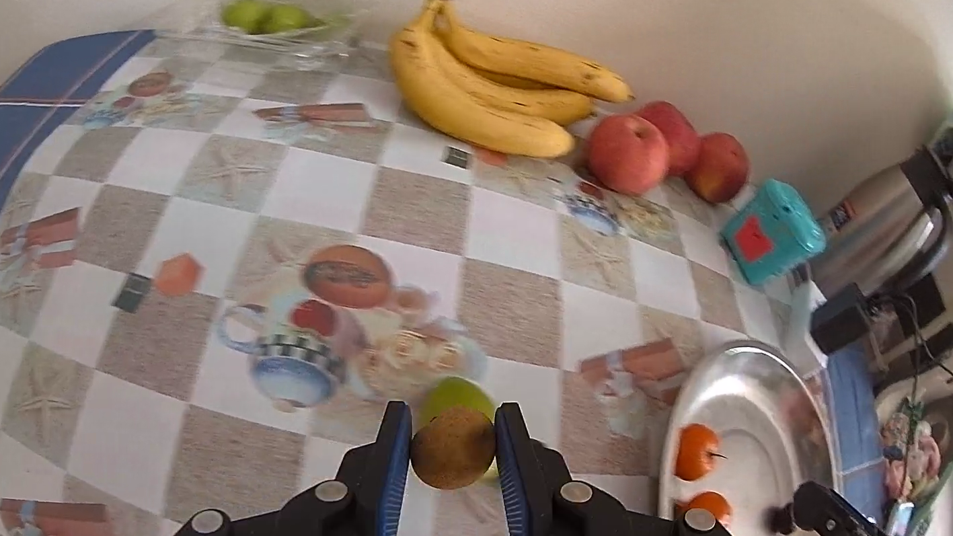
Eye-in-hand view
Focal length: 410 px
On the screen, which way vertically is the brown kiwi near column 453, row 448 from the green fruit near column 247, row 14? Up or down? Down.
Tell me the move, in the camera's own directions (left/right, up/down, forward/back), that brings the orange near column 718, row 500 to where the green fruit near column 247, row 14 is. Left 0.368 metres / up 0.413 metres / forward 0.114 metres.
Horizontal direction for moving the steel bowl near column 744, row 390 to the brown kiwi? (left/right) Left.
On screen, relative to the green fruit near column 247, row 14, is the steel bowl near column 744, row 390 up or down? Down.
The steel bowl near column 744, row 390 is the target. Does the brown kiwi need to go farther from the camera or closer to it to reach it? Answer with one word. Farther.
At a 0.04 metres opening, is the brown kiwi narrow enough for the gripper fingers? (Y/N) Y.
